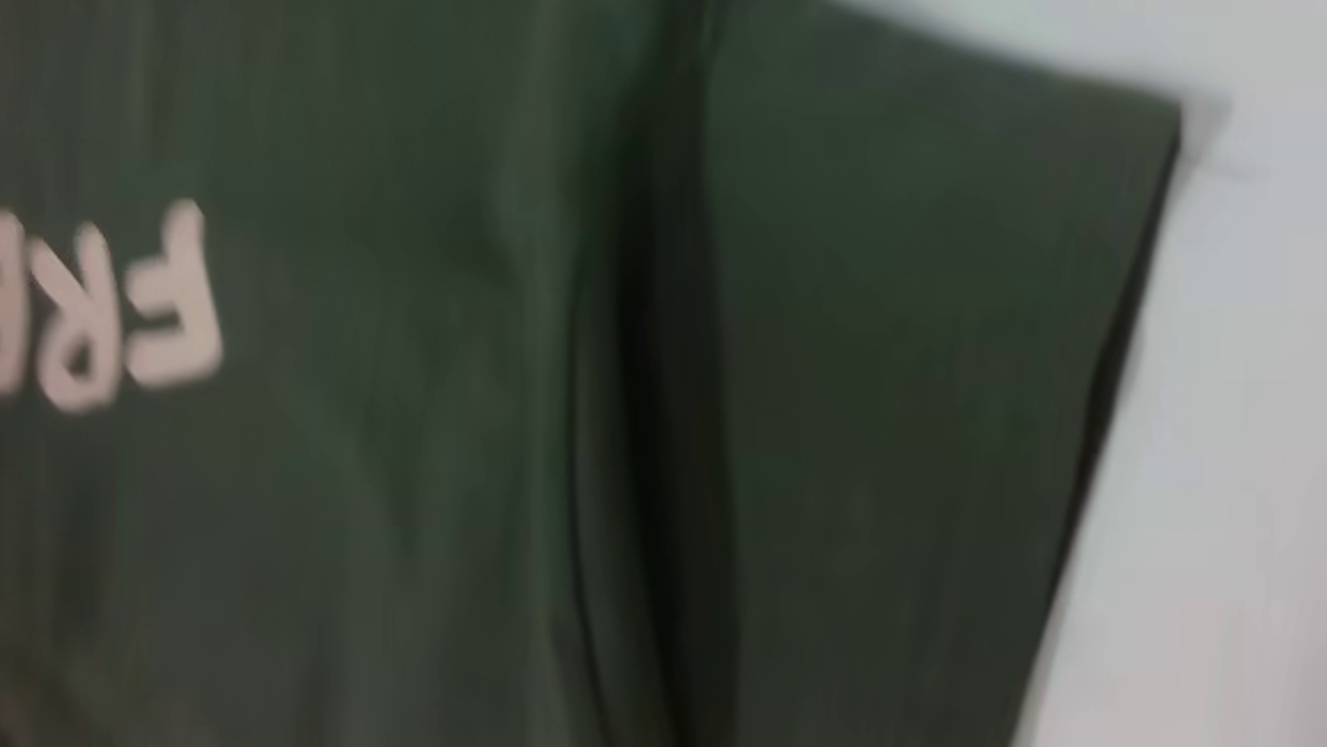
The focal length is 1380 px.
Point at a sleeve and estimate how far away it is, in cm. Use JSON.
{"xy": [901, 253], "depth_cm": 28.2}
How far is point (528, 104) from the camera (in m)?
0.332
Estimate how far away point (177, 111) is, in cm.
39.7
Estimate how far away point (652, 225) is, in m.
0.310
